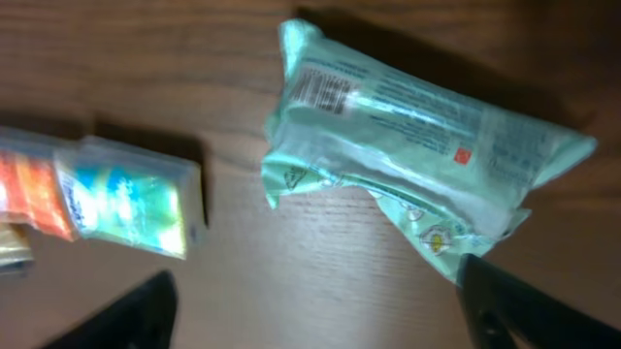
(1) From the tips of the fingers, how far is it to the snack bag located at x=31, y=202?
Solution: 18.7 centimeters
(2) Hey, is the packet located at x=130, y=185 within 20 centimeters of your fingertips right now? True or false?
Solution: true
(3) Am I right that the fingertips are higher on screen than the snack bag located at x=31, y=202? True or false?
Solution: false
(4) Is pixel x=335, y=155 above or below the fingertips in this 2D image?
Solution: above
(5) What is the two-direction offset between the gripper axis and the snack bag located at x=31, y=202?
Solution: 16.4 centimeters to the left, then 2.1 centimeters down
